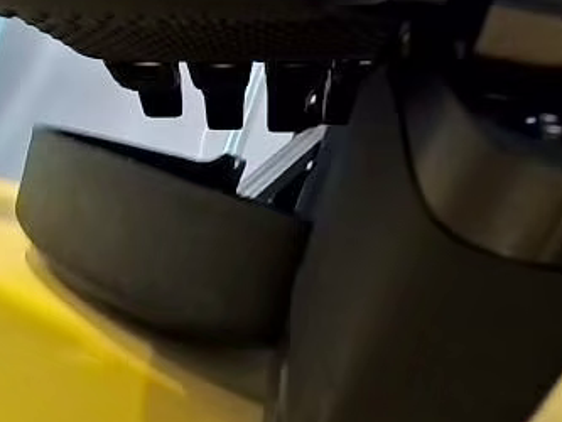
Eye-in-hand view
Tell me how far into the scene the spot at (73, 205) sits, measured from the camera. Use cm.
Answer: Roughly 12.7 cm.
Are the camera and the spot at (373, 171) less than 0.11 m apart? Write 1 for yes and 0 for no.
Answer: 1
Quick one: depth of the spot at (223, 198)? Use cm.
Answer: Roughly 11.2 cm.
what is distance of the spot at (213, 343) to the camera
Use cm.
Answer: Roughly 12.6 cm.
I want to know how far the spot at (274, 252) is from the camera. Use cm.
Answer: Roughly 11.1 cm.
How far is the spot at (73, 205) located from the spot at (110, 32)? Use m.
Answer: Roughly 0.065 m.
